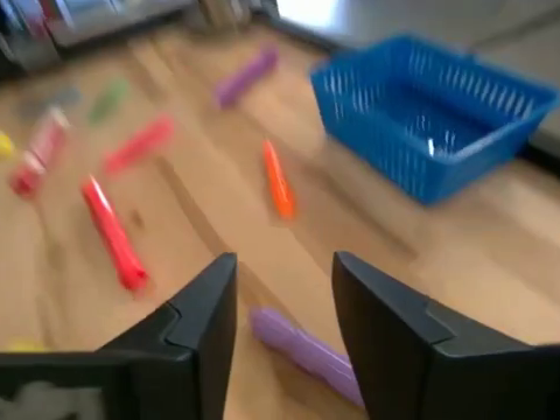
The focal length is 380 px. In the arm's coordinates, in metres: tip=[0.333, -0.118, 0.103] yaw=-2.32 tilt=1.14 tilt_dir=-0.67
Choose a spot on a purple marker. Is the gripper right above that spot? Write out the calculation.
Purple marker: at (307, 349)
Spot straight below the gripper: (316, 405)
Gap right in the image ≈ -0.001 m
Gap up in the image ≈ 0.026 m
Image right, in the arm's axes = (cos(yaw), sin(yaw)) = (cos(-2.32), sin(-2.32)) = (-0.681, -0.732)
Image up, in the arm's axes = (-sin(yaw), cos(yaw)) = (0.732, -0.681)
Move = gap right × image right + gap up × image up = -0.001 × (-0.681, -0.732) + 0.026 × (0.732, -0.681) = (0.020, -0.017) m
Goal = tip + move = (0.333, -0.118) + (0.020, -0.017) = (0.353, -0.135) m
Length of the move = √(0.020² + (-0.017)²) = 0.026 m
Lined up (within 0.02 m)? 0.026 ≥ 0.02, so no
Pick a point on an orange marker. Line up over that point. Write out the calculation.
Orange marker: at (279, 186)
Spot straight below the gripper: (316, 405)
Gap right in the image ≈ -0.011 m
Gap up in the image ≈ 0.159 m
Image right, in the arm's axes = (cos(yaw), sin(yaw)) = (cos(-2.32), sin(-2.32)) = (-0.681, -0.732)
Image up, in the arm's axes = (-sin(yaw), cos(yaw)) = (0.732, -0.681)
Move = gap right × image right + gap up × image up = -0.011 × (-0.681, -0.732) + 0.159 × (0.732, -0.681) = (0.124, -0.100) m
Goal = tip + move = (0.333, -0.118) + (0.124, -0.100) = (0.457, -0.218) m
Length of the move = √(0.124² + (-0.100)²) = 0.159 m
Lined up before moving (within 0.02 m)? 0.159 ≥ 0.02, so no
